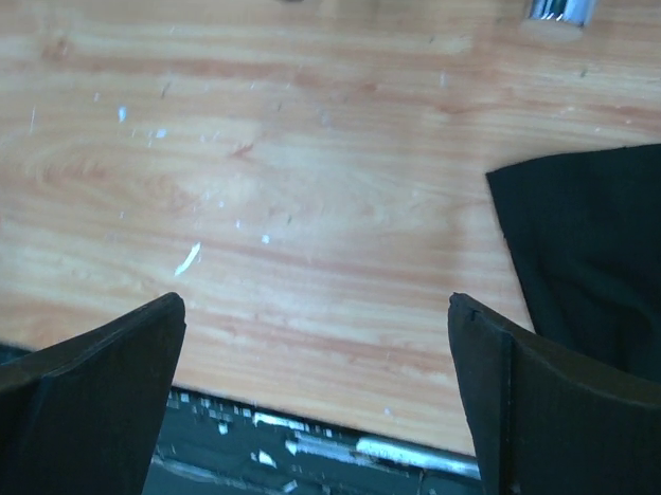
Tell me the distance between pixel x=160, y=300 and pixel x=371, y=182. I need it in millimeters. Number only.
229
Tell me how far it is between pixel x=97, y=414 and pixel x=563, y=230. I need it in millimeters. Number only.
281
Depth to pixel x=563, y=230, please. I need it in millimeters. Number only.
289
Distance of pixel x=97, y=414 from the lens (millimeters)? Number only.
95
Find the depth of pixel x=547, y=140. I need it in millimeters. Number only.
307
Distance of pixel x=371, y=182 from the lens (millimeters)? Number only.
338
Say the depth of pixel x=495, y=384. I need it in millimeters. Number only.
105
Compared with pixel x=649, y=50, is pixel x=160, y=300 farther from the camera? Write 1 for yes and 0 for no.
0
